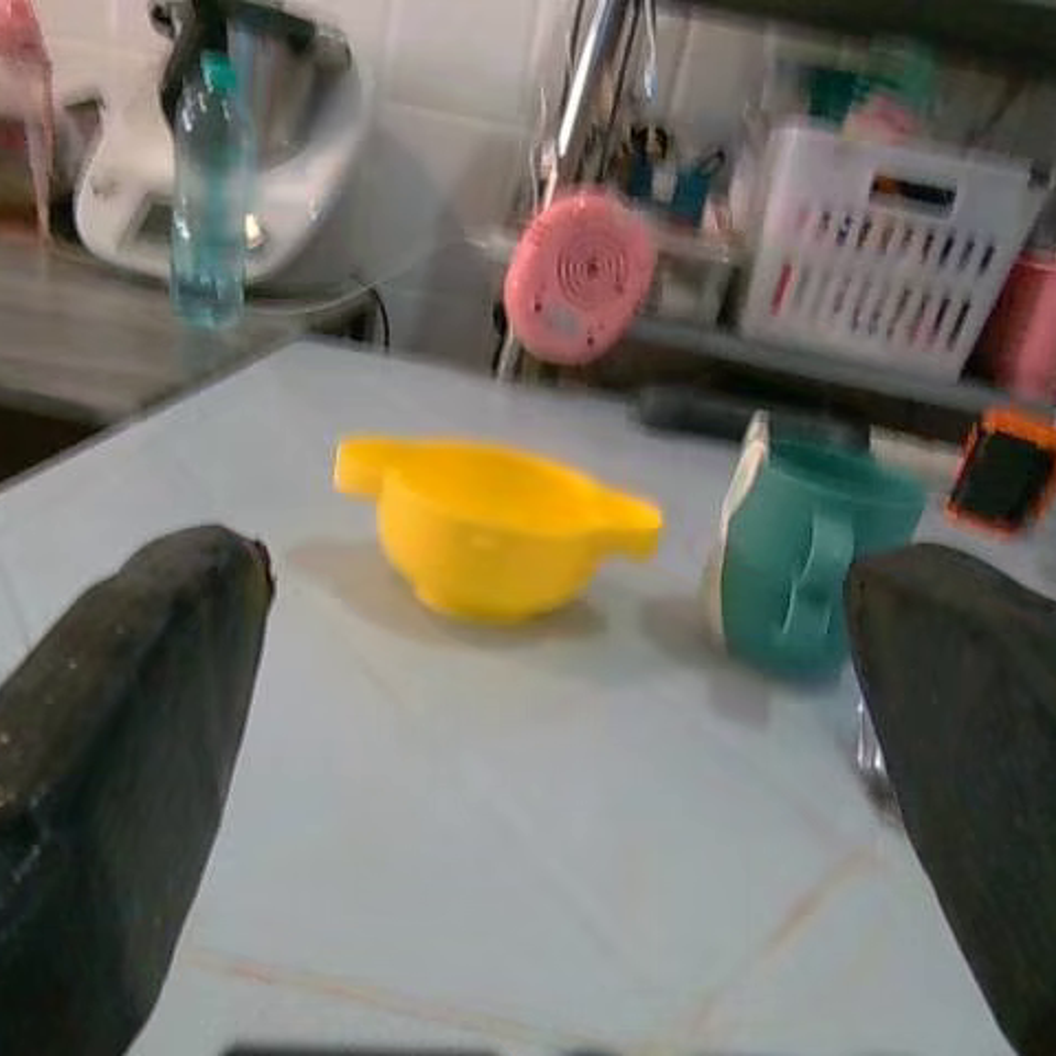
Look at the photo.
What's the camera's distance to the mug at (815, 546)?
around 34.0 cm
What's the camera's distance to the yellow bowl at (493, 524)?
around 34.1 cm
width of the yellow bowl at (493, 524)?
around 11.6 cm
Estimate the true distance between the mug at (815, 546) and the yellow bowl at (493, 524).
around 12.3 cm
